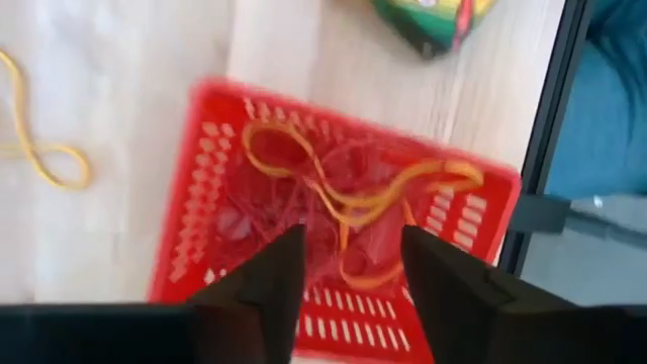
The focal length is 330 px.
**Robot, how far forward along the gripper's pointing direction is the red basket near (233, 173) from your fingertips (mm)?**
Approx. 79 mm.

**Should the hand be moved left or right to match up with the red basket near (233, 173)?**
Left.

